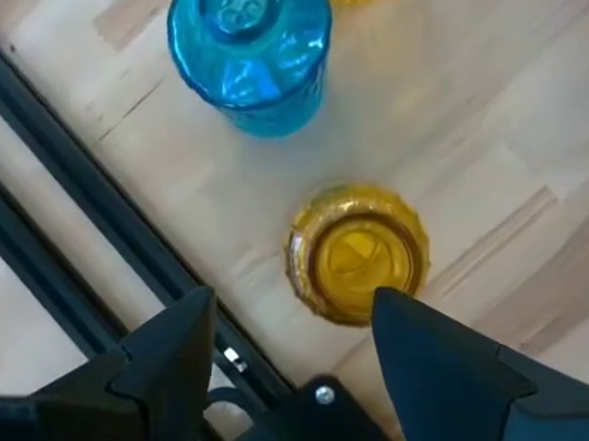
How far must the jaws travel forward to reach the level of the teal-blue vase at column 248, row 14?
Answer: 7.7 centimetres ahead.
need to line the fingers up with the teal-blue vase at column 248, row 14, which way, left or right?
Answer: left
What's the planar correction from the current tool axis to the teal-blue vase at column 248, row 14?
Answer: Move 1.4 centimetres left and 7.1 centimetres up.
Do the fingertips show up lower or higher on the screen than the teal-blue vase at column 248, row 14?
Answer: In the image, the fingertips appear lower than the teal-blue vase at column 248, row 14.
